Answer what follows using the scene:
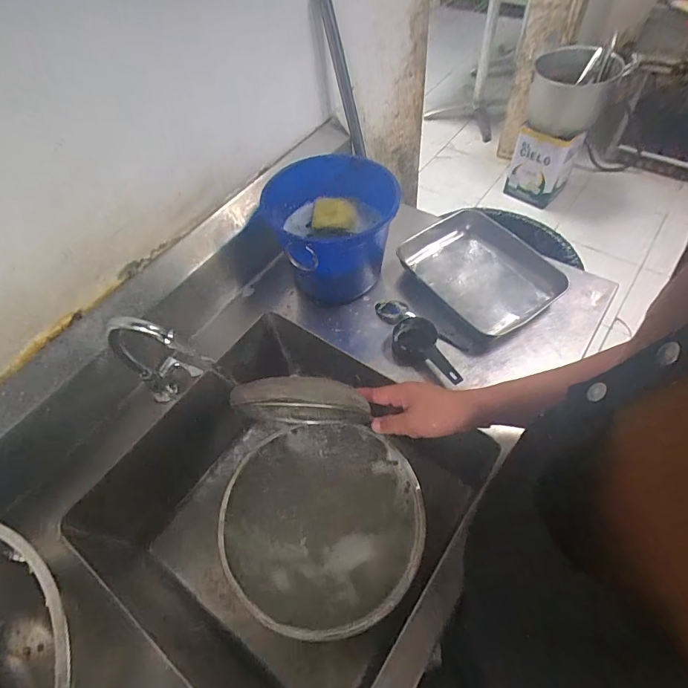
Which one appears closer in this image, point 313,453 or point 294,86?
point 294,86

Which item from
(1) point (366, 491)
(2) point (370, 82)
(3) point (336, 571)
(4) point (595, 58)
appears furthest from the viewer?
(4) point (595, 58)

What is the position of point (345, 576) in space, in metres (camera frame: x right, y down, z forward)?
(0.003, 0.330, 0.591)

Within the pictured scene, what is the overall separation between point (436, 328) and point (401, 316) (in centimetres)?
6.7

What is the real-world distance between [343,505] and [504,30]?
216.0cm

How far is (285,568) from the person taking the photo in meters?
0.601

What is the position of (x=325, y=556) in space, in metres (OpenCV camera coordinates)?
(-0.028, 0.311, 0.609)

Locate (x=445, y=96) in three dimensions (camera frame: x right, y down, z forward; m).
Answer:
(0.482, -1.173, 1.976)

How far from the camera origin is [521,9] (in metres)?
1.886

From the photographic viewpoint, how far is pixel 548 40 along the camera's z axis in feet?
4.634

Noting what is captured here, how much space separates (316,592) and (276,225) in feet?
1.900

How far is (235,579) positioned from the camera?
23.45 inches

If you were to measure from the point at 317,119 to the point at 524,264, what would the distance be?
454mm

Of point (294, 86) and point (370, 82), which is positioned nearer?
point (294, 86)

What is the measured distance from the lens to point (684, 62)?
1.421m

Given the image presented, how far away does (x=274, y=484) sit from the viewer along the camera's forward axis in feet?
2.260

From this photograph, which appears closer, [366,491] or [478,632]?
[478,632]

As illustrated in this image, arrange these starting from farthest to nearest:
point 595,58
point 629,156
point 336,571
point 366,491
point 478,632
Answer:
point 629,156, point 595,58, point 366,491, point 336,571, point 478,632

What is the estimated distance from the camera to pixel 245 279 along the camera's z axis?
747mm

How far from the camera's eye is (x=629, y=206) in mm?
1712

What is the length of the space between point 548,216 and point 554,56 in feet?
1.865

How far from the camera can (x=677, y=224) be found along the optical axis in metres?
1.629

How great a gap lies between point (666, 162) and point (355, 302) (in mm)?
1787
